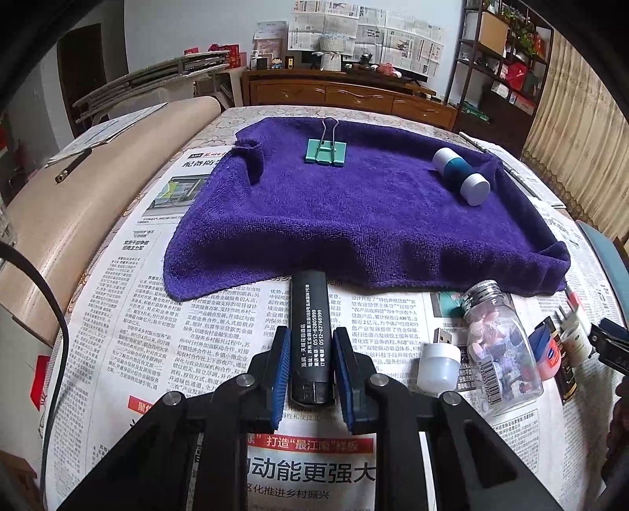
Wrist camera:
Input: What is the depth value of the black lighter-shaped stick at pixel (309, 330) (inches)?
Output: 4.6 in
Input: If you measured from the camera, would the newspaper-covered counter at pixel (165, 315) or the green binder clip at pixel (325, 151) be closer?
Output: the newspaper-covered counter
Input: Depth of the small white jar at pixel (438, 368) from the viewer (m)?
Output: 0.101 m
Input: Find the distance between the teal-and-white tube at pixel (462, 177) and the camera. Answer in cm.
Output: 20.6 cm
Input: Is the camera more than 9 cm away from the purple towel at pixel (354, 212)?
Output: yes
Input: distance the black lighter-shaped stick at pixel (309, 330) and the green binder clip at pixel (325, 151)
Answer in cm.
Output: 19.6 cm
